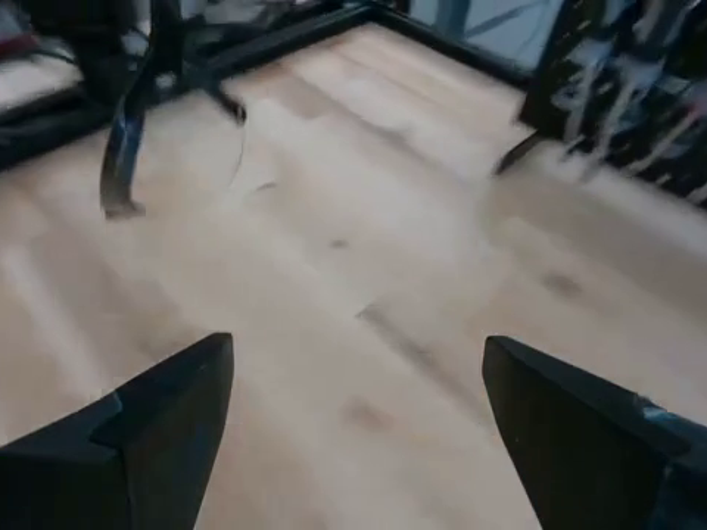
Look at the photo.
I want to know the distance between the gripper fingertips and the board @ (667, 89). 35.4 cm
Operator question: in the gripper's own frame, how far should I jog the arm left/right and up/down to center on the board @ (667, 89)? 23.6 cm right / 5.8 cm up
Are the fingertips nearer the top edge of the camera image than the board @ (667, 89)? no
